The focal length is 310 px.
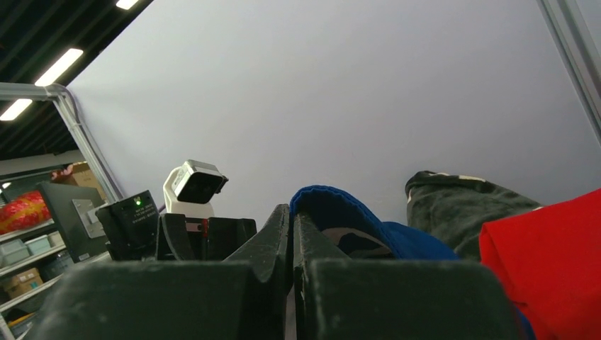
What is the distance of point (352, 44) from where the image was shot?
574mm

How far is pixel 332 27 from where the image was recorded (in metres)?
0.579

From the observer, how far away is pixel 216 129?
27.91 inches

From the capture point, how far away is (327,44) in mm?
588

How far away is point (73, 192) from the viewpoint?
81.9 cm

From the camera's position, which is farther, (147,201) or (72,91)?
(72,91)

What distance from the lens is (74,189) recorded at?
838mm

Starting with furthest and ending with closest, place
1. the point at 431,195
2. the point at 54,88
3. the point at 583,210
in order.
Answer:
the point at 54,88 > the point at 431,195 > the point at 583,210

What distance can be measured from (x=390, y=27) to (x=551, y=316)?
1.595ft

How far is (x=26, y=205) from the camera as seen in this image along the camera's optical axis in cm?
314.0

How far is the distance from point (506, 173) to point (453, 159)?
9.2cm

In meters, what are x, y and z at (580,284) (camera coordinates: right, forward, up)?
(0.216, 0.231, -0.084)

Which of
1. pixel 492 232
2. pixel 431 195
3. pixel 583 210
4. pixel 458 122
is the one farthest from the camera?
pixel 458 122

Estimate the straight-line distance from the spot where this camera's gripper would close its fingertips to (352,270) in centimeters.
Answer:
11.6

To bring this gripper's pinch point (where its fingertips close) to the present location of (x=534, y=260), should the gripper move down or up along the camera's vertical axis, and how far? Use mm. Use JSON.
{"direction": "down", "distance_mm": 63}

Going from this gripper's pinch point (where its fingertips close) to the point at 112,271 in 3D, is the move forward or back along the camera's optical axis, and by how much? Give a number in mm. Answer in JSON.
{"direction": "back", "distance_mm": 115}

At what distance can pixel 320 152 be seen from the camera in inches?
25.36

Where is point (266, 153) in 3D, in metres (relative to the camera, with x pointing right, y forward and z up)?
(-0.066, 0.683, 0.046)

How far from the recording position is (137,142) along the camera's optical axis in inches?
31.19

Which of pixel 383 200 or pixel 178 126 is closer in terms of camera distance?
pixel 383 200

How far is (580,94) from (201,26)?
0.706 m

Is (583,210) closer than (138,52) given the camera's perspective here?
Yes

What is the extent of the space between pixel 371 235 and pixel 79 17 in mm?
2711

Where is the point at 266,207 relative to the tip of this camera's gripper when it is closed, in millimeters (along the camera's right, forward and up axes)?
(-68, 566, -60)

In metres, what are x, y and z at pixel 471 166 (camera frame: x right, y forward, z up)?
(0.321, 0.560, 0.014)

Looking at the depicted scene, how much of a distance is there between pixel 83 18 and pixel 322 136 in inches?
92.48

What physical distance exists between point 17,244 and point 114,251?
3.641m
